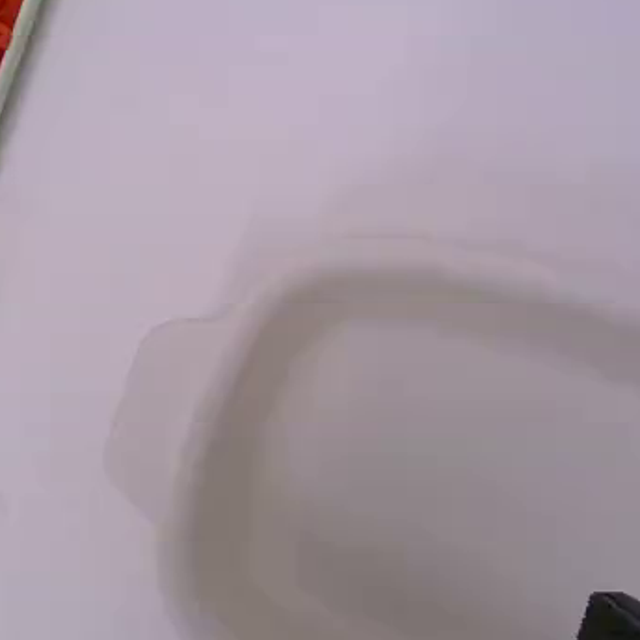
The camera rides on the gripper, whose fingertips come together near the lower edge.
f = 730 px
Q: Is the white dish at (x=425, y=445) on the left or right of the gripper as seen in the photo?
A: right
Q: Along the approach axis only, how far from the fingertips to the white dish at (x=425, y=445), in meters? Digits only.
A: 0.14
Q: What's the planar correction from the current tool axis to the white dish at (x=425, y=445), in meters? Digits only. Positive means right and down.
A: [0.06, 0.06]
